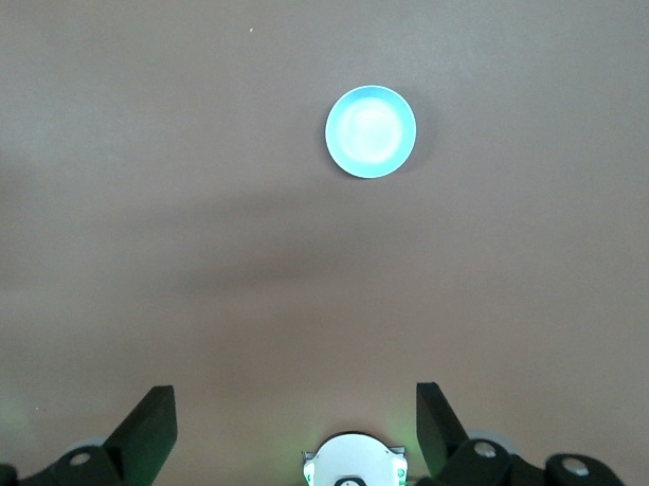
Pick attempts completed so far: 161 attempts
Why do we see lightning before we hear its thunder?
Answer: Light travels through air much faster than sound does.
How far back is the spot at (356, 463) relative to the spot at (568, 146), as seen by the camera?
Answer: about 0.114m
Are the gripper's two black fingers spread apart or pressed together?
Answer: The two black fingers are spread apart.
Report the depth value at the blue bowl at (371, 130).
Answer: about 0.574m
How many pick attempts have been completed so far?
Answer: So far, 161 pick attempts have been completed.
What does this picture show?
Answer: A round, light blue dish sits on a plain greyish-brown surface, with two black gripper fingers and a white rounded part at the bottom edge.
